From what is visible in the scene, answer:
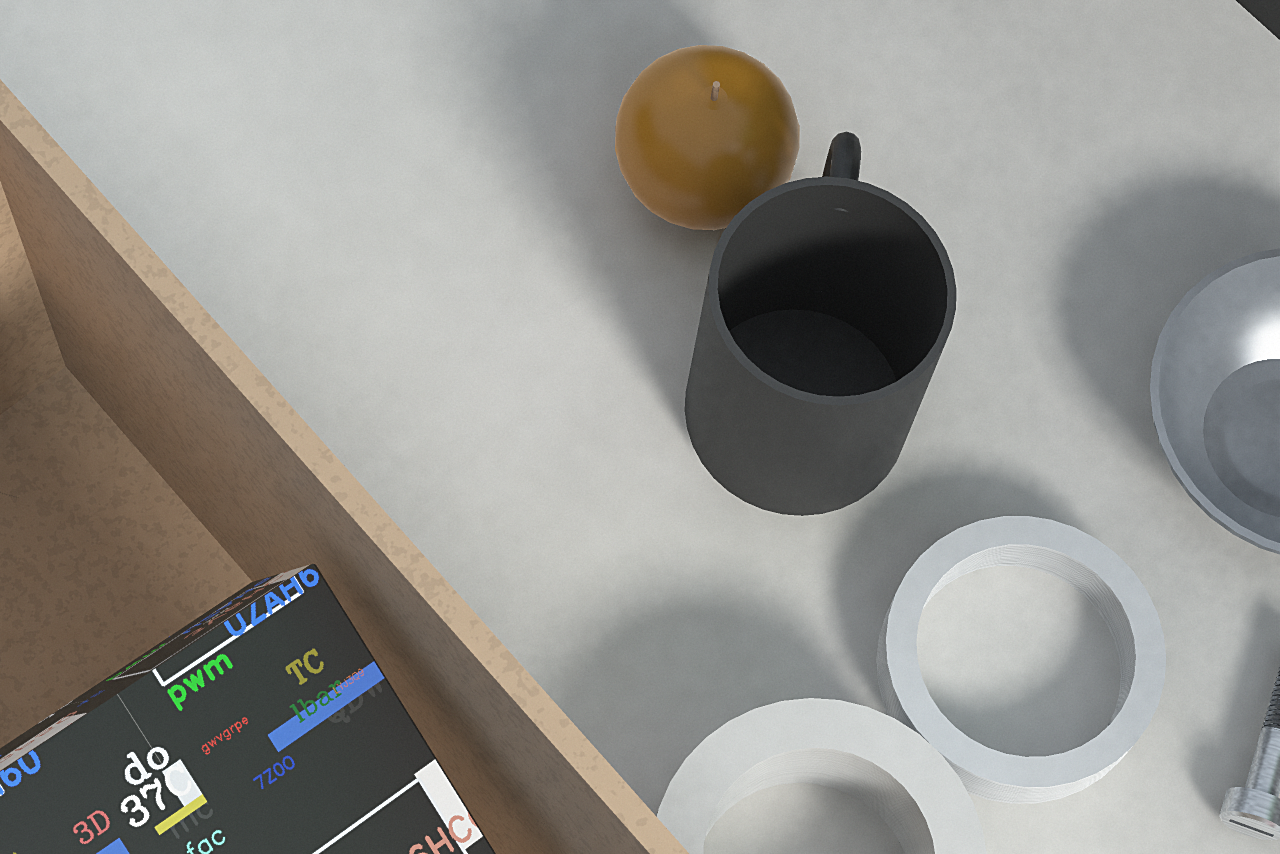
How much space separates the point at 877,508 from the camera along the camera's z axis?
1.007 metres

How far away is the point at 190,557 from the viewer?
0.983 m

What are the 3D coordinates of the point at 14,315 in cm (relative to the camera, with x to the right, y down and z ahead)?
(-21.0, -3.7, 94.4)

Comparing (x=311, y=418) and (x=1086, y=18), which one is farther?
(x=1086, y=18)

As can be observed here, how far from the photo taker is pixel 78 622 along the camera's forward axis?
97.2cm

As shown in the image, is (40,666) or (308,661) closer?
(308,661)

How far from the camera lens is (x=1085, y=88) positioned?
42.26 inches

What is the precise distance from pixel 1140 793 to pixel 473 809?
23.5 cm

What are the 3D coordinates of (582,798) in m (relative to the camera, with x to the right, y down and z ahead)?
(-0.016, 0.100, 0.759)

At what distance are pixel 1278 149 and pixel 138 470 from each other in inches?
17.44

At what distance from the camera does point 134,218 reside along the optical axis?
1031mm

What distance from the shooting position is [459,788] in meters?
0.912

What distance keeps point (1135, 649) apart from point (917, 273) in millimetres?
150

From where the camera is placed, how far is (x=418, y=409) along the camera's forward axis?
1.011 meters

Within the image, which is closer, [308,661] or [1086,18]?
[308,661]

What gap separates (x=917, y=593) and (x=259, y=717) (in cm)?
27.9

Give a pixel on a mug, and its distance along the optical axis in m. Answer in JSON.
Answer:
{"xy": [817, 327], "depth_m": 1.027}

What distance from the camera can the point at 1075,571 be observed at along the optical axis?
0.989m
